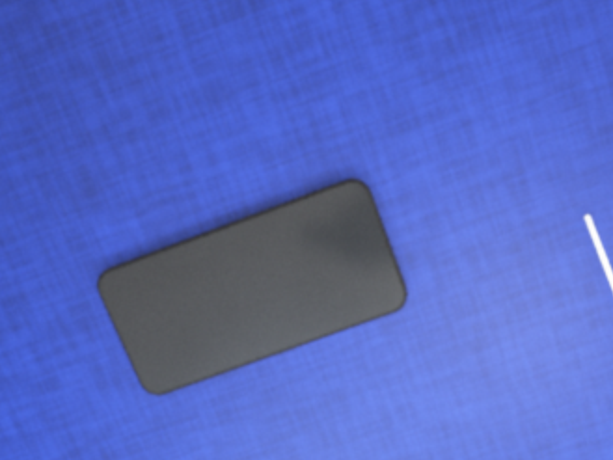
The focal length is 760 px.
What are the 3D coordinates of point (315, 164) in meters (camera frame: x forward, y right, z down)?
(0.370, 0.005, -0.031)

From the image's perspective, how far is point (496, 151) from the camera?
360 mm

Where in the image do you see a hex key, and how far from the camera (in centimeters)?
(612, 280), 35.9 centimeters

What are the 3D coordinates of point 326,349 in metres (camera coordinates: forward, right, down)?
(0.380, 0.011, 0.060)

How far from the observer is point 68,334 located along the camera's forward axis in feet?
1.288

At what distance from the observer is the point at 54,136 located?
0.381 metres

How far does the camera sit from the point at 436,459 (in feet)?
1.251

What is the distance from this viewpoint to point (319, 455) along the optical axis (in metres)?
0.387

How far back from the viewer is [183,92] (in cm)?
37.2

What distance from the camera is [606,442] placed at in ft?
1.218

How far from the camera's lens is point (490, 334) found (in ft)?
1.217

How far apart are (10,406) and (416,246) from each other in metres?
0.224

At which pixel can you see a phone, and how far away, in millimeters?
(254,287), 372 millimeters
